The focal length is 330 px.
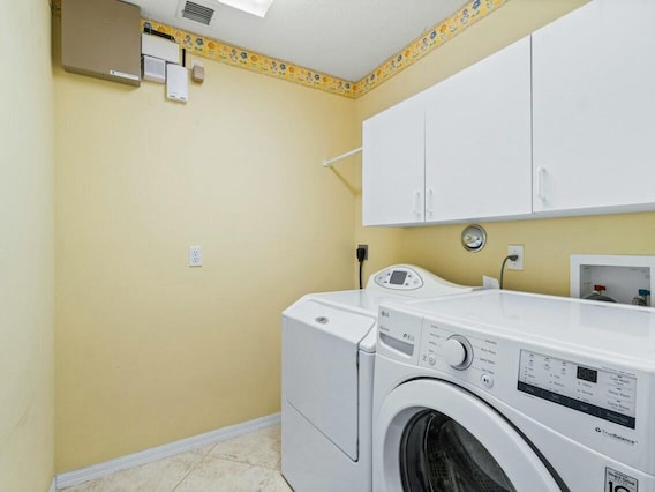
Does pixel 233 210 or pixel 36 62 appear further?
pixel 233 210

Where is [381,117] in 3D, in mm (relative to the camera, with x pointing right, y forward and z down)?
(296, 1841, -721)

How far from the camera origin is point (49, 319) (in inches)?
59.1

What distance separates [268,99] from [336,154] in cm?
64

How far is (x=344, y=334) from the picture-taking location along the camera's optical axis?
125 cm

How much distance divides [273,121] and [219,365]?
1.66 metres

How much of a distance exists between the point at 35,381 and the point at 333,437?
122 centimetres

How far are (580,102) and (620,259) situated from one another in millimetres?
608

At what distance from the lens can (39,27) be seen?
1341 millimetres

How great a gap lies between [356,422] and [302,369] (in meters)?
0.39

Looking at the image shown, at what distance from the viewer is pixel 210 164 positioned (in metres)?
2.01

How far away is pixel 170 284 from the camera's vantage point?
1.89 metres

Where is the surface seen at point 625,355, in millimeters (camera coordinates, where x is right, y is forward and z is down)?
(532, 608, 195)

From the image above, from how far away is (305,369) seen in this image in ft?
4.78

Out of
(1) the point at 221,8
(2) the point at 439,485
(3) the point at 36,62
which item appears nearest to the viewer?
(2) the point at 439,485

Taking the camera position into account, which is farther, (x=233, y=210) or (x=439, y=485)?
(x=233, y=210)

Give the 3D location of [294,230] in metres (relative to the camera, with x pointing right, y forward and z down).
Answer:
(-0.24, 2.33, -0.11)

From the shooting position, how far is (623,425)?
22.3 inches

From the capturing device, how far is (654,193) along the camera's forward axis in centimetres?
93

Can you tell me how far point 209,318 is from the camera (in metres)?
2.00

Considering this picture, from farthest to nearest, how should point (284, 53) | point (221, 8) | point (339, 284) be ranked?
point (339, 284) > point (284, 53) > point (221, 8)

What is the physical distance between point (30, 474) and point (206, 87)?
2044 millimetres
